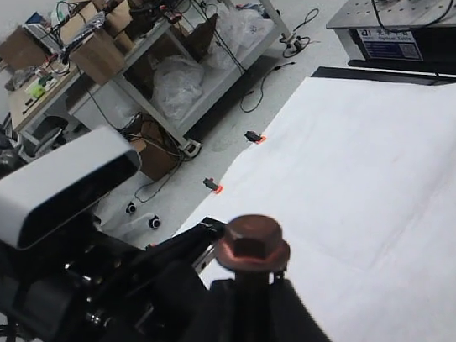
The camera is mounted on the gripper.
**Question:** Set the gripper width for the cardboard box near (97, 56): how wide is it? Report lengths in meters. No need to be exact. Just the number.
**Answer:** 0.2

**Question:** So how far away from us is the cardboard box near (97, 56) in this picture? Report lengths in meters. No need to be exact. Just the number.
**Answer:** 2.2

